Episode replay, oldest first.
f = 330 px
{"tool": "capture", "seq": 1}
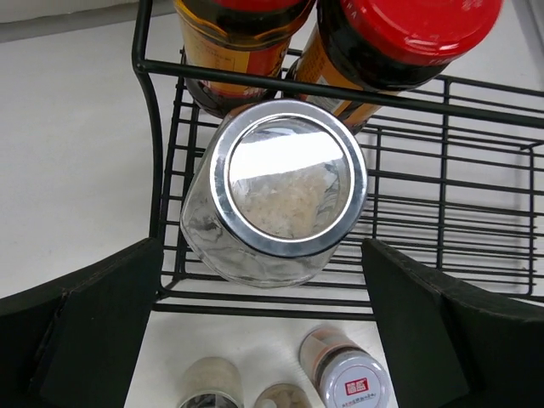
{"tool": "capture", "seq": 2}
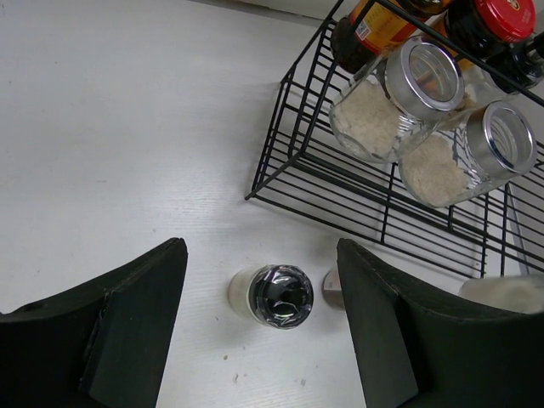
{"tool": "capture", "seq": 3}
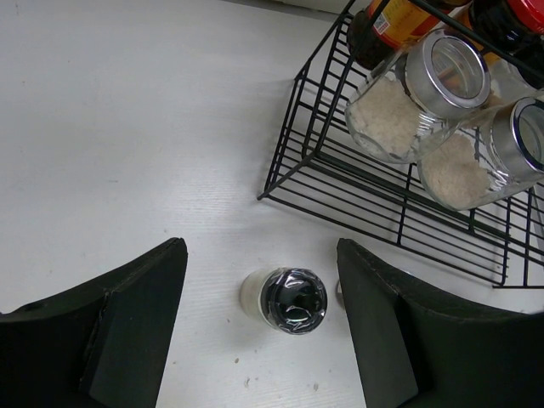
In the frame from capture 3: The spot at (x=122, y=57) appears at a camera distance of 41.4 cm.
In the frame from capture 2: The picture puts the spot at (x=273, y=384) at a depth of 40.9 cm.
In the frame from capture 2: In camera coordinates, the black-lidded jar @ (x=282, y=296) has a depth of 31.7 cm.
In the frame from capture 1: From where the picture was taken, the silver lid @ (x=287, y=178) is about 14.1 cm away.
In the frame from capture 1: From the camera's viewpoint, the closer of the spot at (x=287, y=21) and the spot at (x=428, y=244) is the spot at (x=287, y=21).
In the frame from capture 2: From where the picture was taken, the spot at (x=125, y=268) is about 10.5 cm away.
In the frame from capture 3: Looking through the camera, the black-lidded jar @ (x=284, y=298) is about 30.6 cm away.
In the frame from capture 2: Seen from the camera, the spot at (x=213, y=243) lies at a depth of 41.8 cm.
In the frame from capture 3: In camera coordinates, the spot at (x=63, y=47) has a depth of 39.2 cm.
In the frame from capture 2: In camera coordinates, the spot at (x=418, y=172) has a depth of 34.1 cm.
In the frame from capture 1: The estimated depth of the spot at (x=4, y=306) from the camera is 7.4 cm.
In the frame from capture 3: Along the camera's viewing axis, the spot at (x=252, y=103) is 46.2 cm out.
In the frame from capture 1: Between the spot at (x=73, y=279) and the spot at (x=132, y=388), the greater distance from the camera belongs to the spot at (x=132, y=388).
